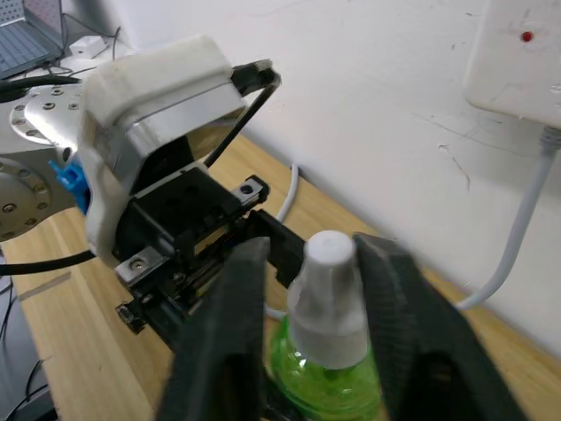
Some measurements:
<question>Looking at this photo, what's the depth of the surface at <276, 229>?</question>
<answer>About 16.1 cm.</answer>
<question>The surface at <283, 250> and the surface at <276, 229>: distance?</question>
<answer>About 1.0 cm.</answer>
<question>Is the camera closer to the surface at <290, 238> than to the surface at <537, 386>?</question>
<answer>Yep.</answer>
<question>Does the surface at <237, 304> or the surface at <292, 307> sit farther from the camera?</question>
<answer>The surface at <292, 307>.</answer>
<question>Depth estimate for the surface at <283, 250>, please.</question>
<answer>About 16.1 cm.</answer>
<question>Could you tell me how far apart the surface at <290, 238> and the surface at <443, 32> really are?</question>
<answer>About 16.2 cm.</answer>
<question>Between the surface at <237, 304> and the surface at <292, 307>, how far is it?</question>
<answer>About 4.9 cm.</answer>
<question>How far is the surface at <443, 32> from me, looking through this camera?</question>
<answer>About 21.0 cm.</answer>
